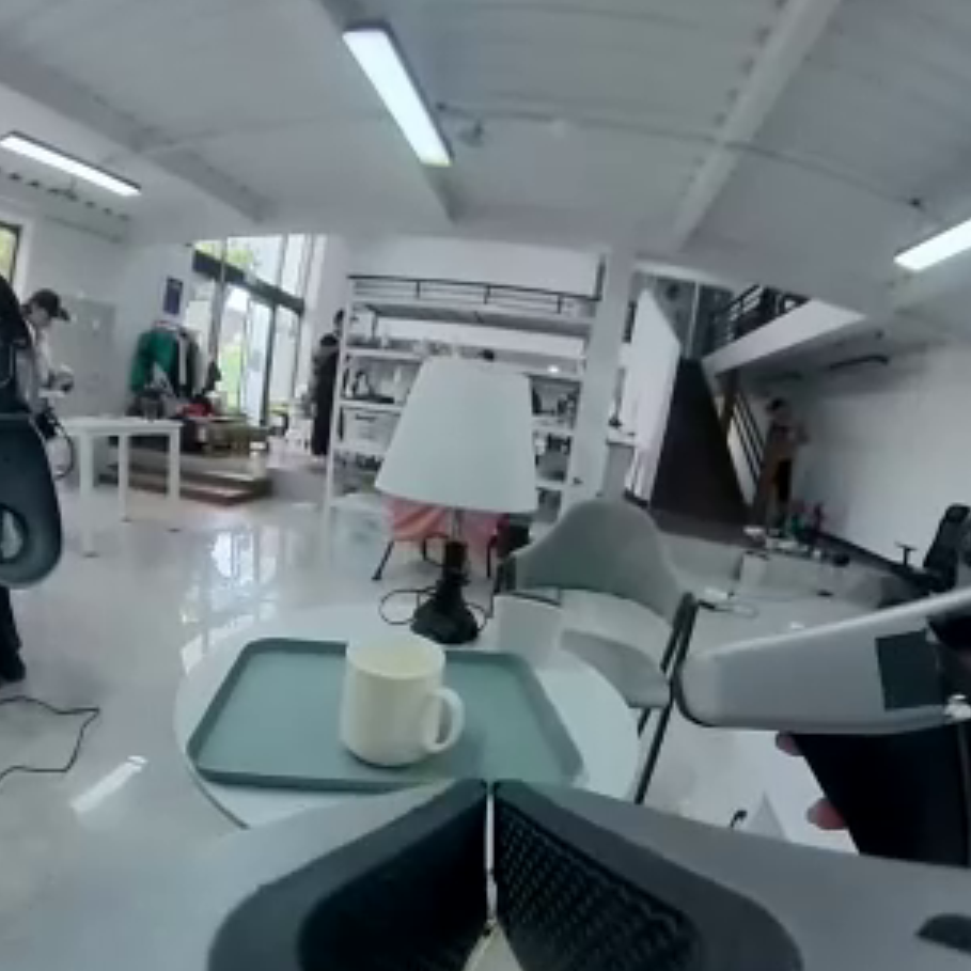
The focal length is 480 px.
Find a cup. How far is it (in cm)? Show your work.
Pixel: (402, 719)
Endpoints: (344, 700), (459, 700)
Span in the image = 459 - 344 = 115 px
Real span ≈ 9.3 cm
Depth = focal length · real span / span in the image = 480 · 9.3 / 115 = 38.8 cm
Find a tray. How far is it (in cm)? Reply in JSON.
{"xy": [273, 719], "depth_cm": 41.9}
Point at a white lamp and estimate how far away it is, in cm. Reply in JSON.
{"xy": [459, 450], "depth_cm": 54.5}
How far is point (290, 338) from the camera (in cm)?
500.0
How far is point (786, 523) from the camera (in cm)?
550.2
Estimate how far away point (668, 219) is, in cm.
331.0
